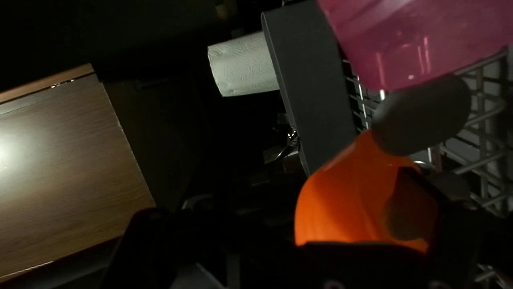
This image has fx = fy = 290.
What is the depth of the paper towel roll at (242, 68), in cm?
67.8
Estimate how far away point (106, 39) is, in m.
1.520
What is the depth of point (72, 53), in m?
1.532
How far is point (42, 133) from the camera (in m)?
0.645
